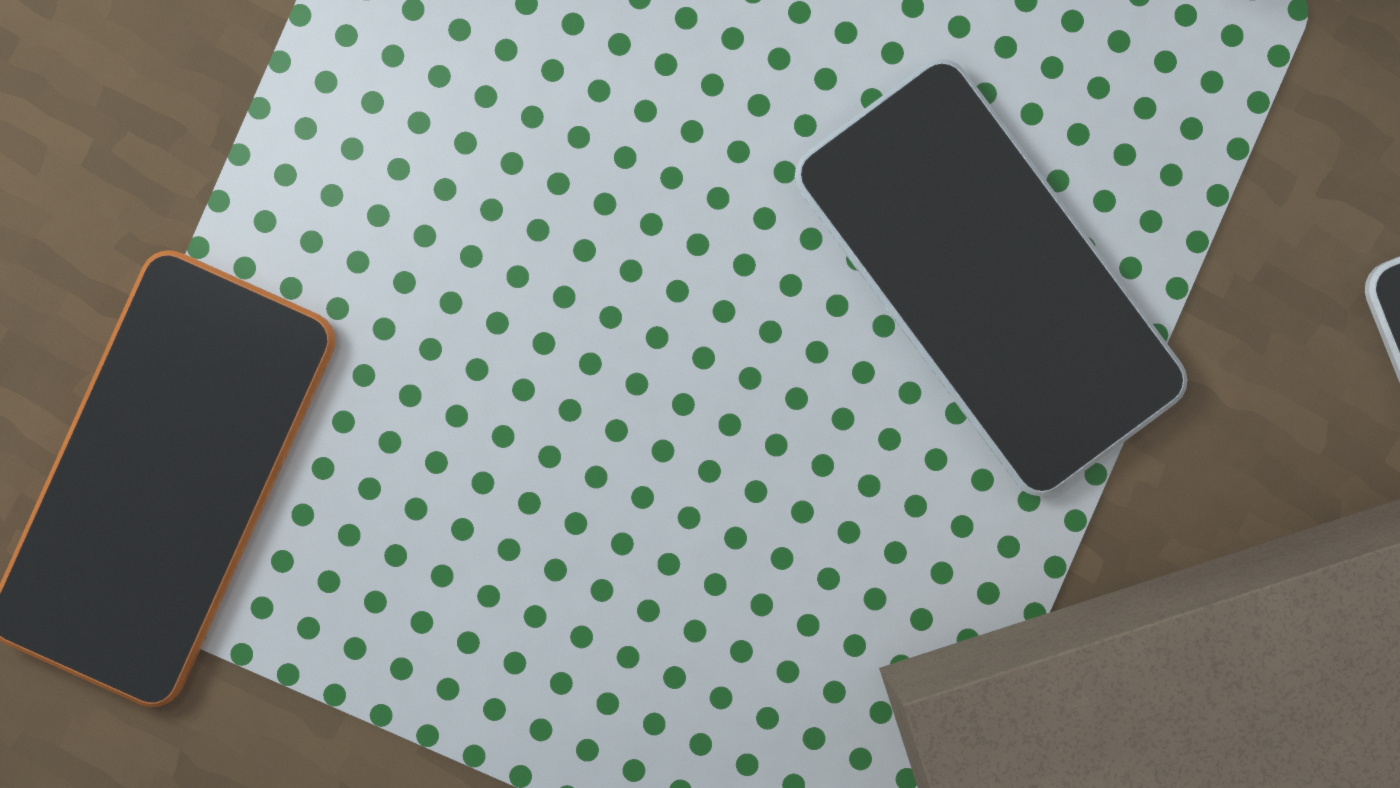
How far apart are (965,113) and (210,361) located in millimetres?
291

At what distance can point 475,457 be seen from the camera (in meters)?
0.759

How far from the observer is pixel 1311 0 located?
2.494 ft

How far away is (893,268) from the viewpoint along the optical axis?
2.462ft

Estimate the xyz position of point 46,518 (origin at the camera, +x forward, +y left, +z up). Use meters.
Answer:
(0.750, 0.239, -0.046)

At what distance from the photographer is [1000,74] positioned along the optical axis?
75.9 cm

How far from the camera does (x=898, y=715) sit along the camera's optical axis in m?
0.725

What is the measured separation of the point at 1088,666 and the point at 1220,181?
0.201 m

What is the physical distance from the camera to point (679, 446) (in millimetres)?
759

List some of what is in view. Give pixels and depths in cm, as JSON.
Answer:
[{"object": "phone", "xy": [162, 478], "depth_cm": 75.0}]

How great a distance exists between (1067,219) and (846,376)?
0.099m

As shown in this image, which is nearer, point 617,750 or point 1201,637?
point 1201,637

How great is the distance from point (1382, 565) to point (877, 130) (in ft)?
0.767

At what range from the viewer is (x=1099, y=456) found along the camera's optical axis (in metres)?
0.751

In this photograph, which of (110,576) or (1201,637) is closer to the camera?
(1201,637)

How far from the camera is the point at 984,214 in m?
0.750

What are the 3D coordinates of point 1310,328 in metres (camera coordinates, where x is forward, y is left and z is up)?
(0.760, -0.226, 0.024)
